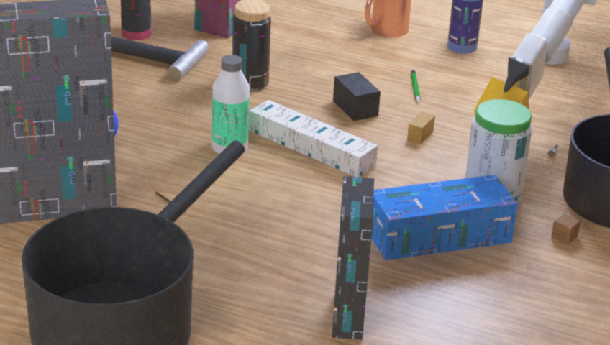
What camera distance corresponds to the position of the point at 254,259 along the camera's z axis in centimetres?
175.7

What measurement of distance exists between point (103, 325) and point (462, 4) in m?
1.031

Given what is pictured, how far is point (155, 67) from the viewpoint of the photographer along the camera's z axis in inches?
87.13

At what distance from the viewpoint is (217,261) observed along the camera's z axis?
1.749 m

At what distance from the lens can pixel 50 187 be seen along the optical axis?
5.867 feet

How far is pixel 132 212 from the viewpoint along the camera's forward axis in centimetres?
163.9

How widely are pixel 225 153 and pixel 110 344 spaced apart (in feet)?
1.072

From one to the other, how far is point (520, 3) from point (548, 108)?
412 mm

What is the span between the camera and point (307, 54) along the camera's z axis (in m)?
2.278

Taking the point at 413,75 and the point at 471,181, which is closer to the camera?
the point at 471,181

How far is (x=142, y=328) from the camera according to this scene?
4.938 ft

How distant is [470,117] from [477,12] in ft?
0.813

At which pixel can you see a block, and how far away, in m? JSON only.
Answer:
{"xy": [421, 127], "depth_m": 2.021}

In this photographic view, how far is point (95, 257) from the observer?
1.669m

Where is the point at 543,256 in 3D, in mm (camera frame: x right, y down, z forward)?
(323, 114, 1793)

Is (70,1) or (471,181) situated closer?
(70,1)

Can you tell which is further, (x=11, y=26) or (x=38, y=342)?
(x=11, y=26)

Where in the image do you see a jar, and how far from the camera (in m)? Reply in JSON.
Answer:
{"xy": [501, 144], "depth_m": 1.819}

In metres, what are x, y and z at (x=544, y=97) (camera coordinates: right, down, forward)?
(0.395, -0.124, 2.186)
